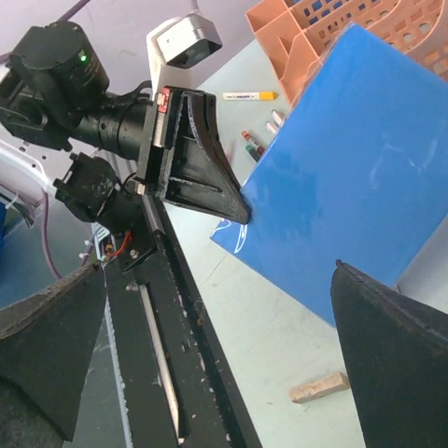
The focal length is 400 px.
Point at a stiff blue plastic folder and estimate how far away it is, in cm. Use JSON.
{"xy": [387, 144], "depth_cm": 32.1}
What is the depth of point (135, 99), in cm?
37.4
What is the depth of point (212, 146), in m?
0.362
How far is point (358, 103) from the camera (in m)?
0.320
